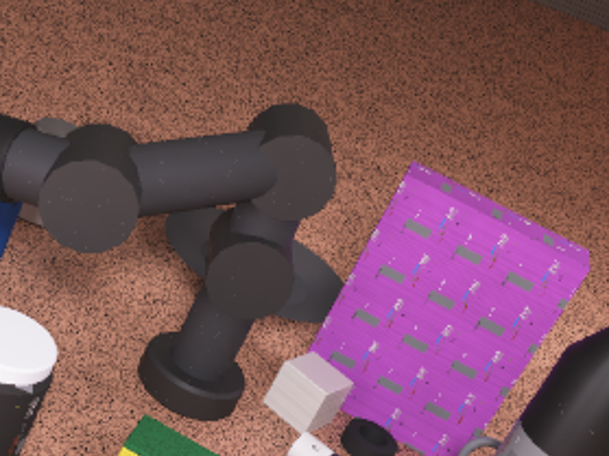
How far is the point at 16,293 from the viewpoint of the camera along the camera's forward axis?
1.158m

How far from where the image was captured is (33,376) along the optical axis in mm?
805

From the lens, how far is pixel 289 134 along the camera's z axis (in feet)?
3.280

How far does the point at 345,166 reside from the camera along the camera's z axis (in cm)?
200.2

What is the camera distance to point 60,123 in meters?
1.307

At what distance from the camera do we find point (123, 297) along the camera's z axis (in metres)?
1.252

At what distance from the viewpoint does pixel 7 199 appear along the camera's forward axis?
0.949 m
